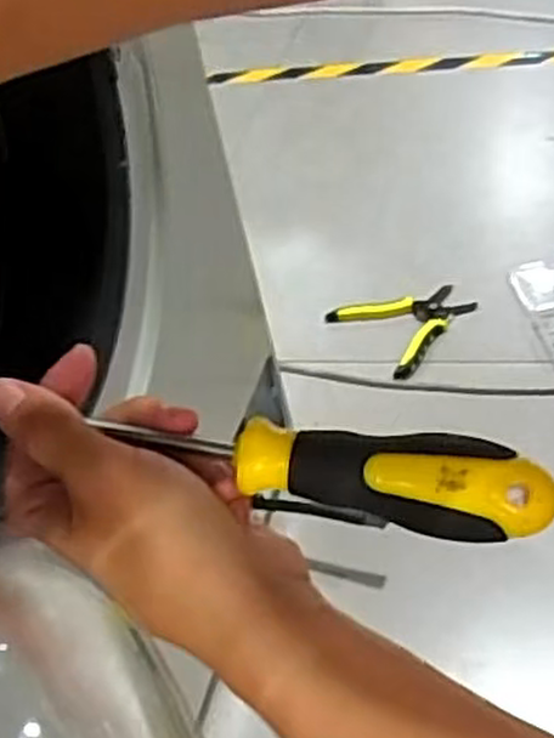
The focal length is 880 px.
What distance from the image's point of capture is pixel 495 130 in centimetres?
132.9

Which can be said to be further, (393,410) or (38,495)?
(393,410)

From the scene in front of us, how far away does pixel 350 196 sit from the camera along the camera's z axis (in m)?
1.320

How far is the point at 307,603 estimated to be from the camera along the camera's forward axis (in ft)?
0.913

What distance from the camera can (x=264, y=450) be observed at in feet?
0.952

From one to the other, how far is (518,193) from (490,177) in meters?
0.060

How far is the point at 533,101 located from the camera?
1.372 meters

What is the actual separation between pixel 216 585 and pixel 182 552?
0.014 m

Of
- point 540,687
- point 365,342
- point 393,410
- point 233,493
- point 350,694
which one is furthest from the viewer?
point 365,342

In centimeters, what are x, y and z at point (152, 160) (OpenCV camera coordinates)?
(-7.8, -13.2, 57.5)

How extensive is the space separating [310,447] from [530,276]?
789 millimetres

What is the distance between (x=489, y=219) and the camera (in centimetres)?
114.5

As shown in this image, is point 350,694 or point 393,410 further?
point 393,410

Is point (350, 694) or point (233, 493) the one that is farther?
point (233, 493)

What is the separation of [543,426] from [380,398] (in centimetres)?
16.9

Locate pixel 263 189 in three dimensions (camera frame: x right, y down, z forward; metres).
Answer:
(-0.017, -0.260, 1.299)

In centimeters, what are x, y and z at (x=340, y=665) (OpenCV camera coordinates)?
(1.9, 8.8, 25.8)

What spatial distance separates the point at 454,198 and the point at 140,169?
71.5 cm

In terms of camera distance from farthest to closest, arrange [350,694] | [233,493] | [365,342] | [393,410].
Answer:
[365,342]
[393,410]
[233,493]
[350,694]

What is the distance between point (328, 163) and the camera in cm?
132.3

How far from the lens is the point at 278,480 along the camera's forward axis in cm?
29.3

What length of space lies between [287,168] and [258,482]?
1.083m

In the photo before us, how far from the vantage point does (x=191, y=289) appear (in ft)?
3.343
